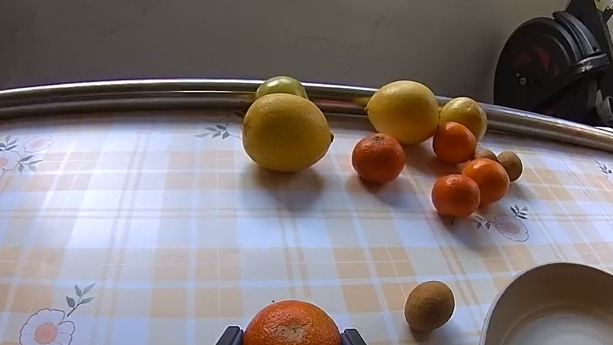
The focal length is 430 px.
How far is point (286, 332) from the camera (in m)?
0.136
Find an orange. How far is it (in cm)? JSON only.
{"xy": [292, 344], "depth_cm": 13.3}
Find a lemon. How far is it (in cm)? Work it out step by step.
Position in the image: (286, 132)
Edges: (242, 128), (332, 137)
Size in the image = √((332 - 242)² + (137 - 128)²) = 90 px
Real size ≈ 6.4 cm
Depth = focal length × real size / size in the image = 430 × 6.4 / 90 = 30.6 cm
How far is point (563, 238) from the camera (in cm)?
29.9
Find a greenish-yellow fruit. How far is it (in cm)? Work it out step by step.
Position in the image: (283, 83)
Edges: (259, 86), (303, 86)
Size in the image = 303 - 259 = 44 px
Real size ≈ 3.5 cm
Depth = focal length × real size / size in the image = 430 × 3.5 / 44 = 34.2 cm
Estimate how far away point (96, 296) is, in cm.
21.2
